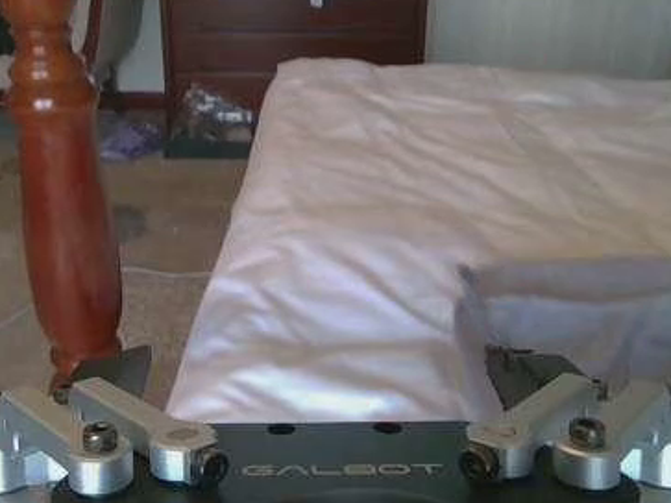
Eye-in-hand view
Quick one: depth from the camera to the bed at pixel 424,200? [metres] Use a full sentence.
Along the camera's viewing axis, the bed at pixel 424,200 is 0.991 metres out.
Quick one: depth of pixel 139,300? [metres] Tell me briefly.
Along the camera's viewing axis, pixel 139,300 is 2.003 metres out.
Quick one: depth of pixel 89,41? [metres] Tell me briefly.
Along the camera's viewing axis, pixel 89,41 is 2.842 metres out.
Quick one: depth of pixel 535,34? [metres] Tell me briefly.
Along the camera's viewing axis, pixel 535,34 is 3.656 metres out.
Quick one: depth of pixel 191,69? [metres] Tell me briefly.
Along the camera's viewing axis, pixel 191,69 is 3.180 metres out.
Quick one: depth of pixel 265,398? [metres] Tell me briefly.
Along the camera's viewing axis, pixel 265,398 is 0.605 metres out.
